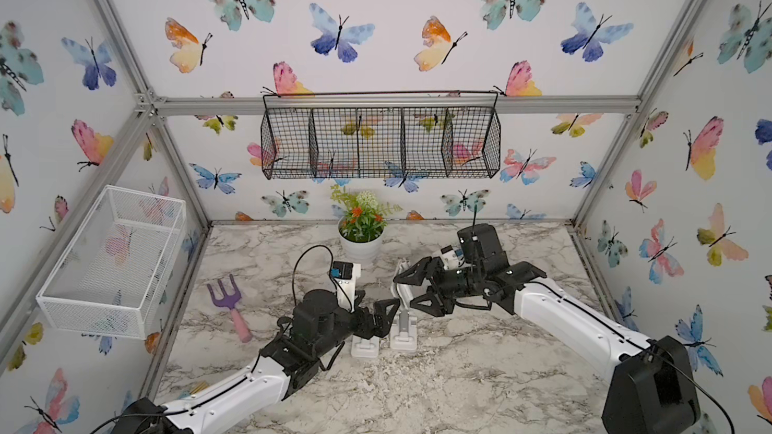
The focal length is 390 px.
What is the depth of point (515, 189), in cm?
117.1
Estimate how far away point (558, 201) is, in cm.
121.1
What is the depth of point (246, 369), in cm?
56.7
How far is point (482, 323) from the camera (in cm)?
101.4
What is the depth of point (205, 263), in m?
1.148
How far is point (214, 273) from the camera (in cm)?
111.4
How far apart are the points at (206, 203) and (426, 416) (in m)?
0.888
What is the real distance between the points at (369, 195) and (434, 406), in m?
0.552
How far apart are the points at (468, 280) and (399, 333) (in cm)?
30.8
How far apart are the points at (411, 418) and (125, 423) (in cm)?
58.1
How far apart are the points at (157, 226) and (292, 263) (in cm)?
38.4
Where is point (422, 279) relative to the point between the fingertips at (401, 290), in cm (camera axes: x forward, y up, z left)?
-7.0, 2.7, -3.6
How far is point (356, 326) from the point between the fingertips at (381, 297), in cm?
10.8
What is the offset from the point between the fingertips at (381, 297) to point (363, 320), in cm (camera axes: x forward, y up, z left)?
-9.8, -3.1, 3.5
